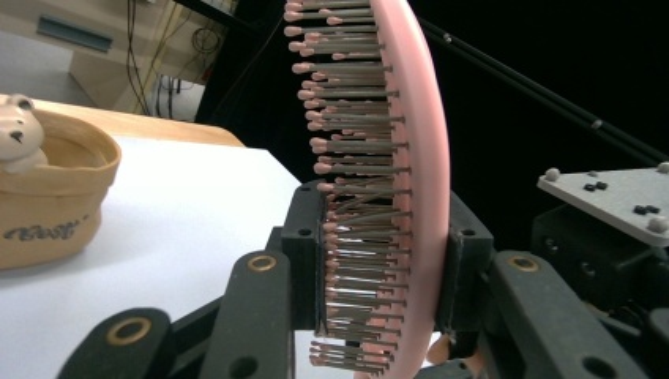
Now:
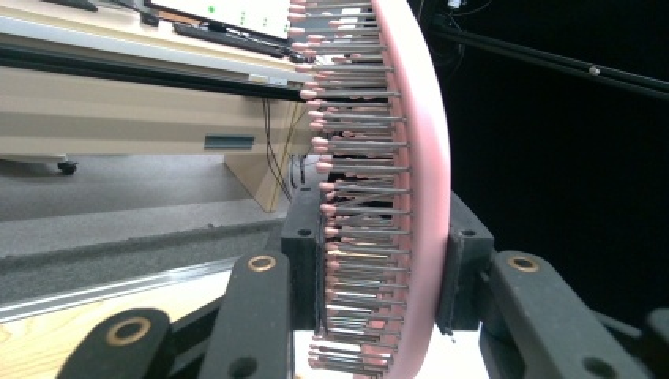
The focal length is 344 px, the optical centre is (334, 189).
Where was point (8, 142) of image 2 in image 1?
out of view
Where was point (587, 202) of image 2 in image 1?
hidden
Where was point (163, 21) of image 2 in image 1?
out of view
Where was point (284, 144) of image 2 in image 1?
[151, 59]
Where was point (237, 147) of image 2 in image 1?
[87, 46]
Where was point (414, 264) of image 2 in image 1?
moved
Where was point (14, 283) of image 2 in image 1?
out of view
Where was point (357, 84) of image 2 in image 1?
moved
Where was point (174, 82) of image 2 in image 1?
out of view
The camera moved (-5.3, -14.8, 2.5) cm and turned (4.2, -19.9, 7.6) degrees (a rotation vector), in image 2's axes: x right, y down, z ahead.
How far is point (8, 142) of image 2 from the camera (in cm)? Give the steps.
Same point in image 1: out of view, so can't triangulate
Depth ≈ 102.0 cm
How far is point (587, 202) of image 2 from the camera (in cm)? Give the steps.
Same point in image 1: hidden, so can't triangulate
Depth ≈ 95.1 cm
